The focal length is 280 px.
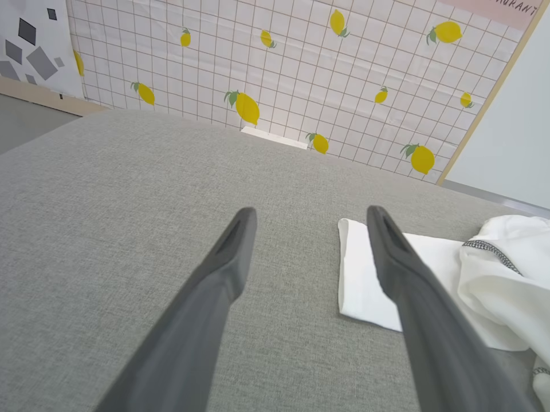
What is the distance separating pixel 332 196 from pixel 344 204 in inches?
0.66

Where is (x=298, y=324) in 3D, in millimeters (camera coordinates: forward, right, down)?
(188, 16, 78)

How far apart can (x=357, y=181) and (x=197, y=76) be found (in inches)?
27.18

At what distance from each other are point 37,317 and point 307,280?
167mm

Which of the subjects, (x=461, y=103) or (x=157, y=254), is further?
(x=461, y=103)

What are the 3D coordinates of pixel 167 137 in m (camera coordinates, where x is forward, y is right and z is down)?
(0.358, -0.133, -0.086)

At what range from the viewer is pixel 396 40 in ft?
2.224

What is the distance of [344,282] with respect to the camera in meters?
0.215

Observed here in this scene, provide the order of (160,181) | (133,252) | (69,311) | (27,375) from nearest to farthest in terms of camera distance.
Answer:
(27,375), (69,311), (133,252), (160,181)

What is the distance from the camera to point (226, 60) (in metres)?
0.802

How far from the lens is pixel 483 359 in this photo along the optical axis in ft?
0.175

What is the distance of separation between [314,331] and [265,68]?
0.767 m

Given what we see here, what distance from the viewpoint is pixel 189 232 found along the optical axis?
0.771 feet

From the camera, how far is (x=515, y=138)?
90.1 centimetres

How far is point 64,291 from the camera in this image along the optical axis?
182 mm

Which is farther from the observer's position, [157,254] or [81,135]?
[81,135]

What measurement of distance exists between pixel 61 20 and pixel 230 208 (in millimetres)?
971

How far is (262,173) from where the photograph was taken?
12.78 inches

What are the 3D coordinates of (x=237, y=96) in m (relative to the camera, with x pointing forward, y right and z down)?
(0.856, -0.113, -0.332)

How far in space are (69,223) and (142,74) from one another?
0.815 meters

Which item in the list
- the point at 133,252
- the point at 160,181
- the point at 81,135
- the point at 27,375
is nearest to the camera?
the point at 27,375

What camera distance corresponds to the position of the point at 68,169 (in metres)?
0.276

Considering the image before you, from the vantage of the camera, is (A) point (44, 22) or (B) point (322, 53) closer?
(B) point (322, 53)
